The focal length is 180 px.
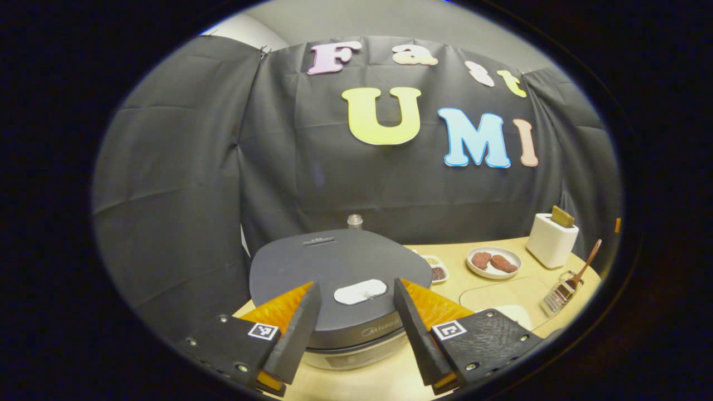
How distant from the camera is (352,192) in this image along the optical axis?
0.736 metres

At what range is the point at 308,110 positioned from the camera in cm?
70.6

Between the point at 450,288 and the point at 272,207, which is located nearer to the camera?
the point at 450,288

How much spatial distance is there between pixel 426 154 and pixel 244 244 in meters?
1.032

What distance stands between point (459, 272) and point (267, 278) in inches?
20.64

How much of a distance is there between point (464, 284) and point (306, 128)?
34.99 inches

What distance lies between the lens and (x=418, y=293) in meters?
0.119

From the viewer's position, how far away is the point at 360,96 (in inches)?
26.37

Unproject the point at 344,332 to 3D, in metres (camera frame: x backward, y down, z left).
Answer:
(-0.114, 0.129, 0.011)

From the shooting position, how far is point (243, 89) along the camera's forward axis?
26.09 inches

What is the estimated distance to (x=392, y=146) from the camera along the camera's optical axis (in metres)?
0.686

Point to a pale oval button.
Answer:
(360, 292)

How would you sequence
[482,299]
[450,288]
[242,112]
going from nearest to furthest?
[482,299] → [450,288] → [242,112]

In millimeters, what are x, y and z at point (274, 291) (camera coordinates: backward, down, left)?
(-152, 108, 87)

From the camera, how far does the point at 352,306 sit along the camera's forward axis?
0.139 metres

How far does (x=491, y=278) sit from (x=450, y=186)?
460 mm

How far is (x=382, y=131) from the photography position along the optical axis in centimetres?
67.3

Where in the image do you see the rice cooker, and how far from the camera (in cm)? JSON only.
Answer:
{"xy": [340, 278], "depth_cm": 18.0}

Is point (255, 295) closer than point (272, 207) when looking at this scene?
Yes
